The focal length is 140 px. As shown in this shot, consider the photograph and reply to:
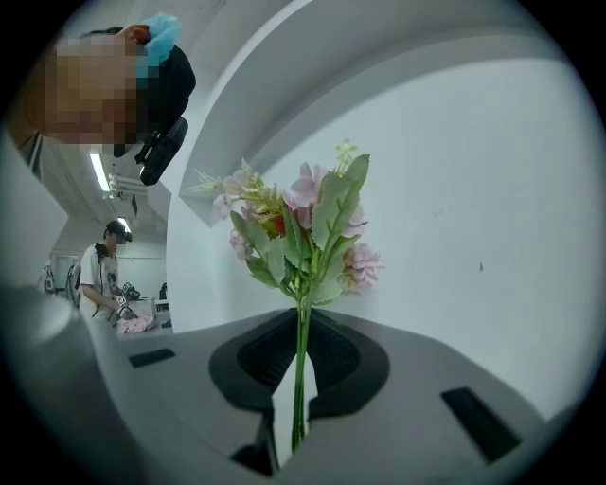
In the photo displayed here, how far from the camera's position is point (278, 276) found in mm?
105

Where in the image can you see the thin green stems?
(301, 379)

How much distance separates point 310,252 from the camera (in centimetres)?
10.5

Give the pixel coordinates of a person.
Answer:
[99,276]
